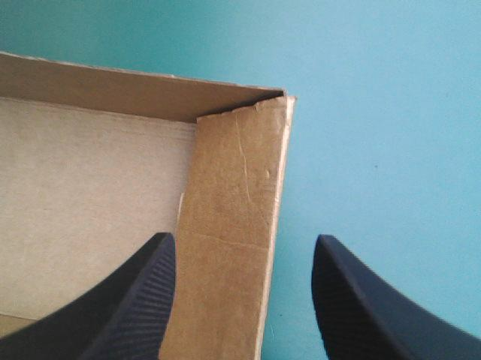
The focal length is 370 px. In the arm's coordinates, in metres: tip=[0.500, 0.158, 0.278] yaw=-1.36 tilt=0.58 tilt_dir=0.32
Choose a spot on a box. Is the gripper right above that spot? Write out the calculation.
Box: pixel (117, 157)
Going straight down, the gripper lands at: (251, 253)
Error right in the picture ≈ -0.113 m
Error up in the picture ≈ 0.072 m
Picture right, in the arm's axes = (cos(yaw), sin(yaw)) = (cos(-1.36), sin(-1.36)) = (0.209, -0.978)
Picture up, in the arm's axes = (-sin(yaw), cos(yaw)) = (0.978, 0.209)
Move = error right · picture right + error up · picture up = -0.113 · (0.209, -0.978) + 0.072 · (0.978, 0.209) = (0.047, 0.126) m
Goal = tip + move = (0.500, 0.158) + (0.047, 0.126) = (0.547, 0.284) m
Length of the move = √(0.047² + 0.126²) = 0.134 m
Lined up (within 0.02 m)? 0.134 ≥ 0.02, so no
